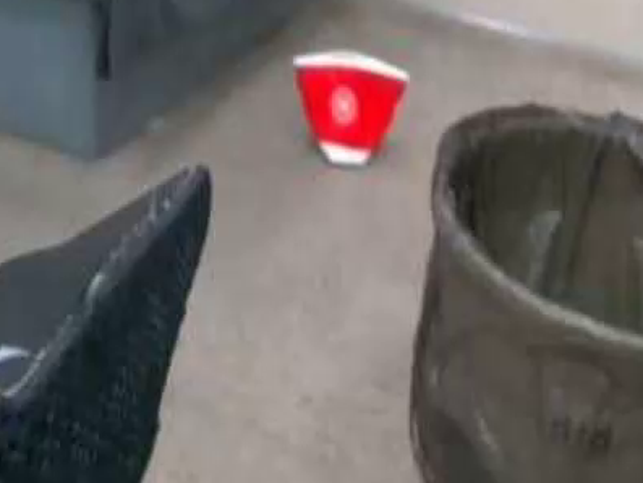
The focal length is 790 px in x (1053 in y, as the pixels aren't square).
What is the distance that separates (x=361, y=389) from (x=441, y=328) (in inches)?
10.81

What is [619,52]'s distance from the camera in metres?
1.556

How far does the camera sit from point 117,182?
1.037 metres

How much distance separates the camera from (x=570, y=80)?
144.7 cm

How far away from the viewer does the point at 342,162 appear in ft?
3.690

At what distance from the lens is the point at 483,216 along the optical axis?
60.9 centimetres

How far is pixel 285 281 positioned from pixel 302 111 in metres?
0.383

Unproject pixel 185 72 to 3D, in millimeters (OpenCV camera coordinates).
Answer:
(-193, -186, 1199)

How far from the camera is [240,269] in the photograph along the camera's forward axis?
3.003 ft

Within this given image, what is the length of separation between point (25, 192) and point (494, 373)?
27.43 inches

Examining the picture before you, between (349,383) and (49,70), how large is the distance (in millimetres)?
492

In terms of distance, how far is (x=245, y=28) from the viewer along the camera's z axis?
4.381ft

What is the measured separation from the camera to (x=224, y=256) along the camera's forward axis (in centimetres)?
93.7

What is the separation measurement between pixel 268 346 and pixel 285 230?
0.622 feet

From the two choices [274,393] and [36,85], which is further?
[36,85]

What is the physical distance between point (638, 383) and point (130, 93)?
0.798m

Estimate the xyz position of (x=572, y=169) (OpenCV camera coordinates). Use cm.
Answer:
(20.4, -4.4, 62.5)

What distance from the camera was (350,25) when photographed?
1547 millimetres

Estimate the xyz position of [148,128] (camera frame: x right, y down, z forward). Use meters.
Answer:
(-0.234, -0.118, 1.150)
